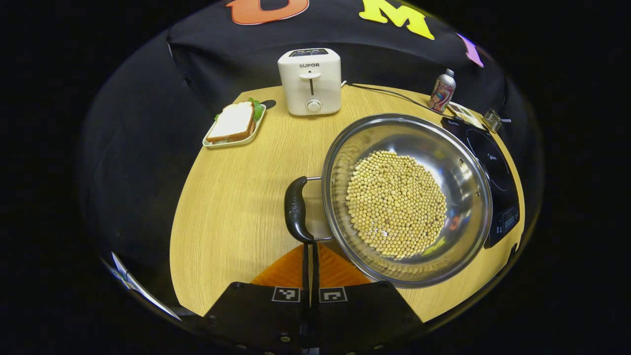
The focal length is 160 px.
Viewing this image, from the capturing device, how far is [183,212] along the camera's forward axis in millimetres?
218

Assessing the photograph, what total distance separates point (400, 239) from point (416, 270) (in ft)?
0.191

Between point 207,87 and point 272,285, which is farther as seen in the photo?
point 207,87

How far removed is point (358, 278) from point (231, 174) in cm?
26.2

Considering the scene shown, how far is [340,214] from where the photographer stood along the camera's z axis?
20.5 cm

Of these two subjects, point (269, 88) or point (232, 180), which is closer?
point (232, 180)

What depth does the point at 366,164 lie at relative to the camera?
24.4 cm

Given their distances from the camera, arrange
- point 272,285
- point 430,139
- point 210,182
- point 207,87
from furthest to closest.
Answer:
point 207,87, point 210,182, point 430,139, point 272,285

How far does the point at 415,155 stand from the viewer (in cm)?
23.4

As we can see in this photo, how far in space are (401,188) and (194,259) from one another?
0.364 metres

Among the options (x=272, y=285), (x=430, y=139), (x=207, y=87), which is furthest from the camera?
(x=207, y=87)

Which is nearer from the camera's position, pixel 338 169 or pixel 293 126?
pixel 338 169

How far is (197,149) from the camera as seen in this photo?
0.479 meters

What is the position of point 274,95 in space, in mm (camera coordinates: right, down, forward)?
(-116, -289, 405)

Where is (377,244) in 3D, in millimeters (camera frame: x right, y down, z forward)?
(85, 96, 181)

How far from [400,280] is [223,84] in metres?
0.768

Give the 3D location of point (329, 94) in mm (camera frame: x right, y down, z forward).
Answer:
(33, -195, 274)

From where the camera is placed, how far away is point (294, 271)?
0.096m

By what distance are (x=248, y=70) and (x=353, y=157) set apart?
1.780 ft

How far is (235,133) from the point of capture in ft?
0.881

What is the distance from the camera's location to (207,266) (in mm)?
169

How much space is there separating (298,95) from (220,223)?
298mm

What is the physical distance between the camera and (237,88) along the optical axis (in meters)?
0.464
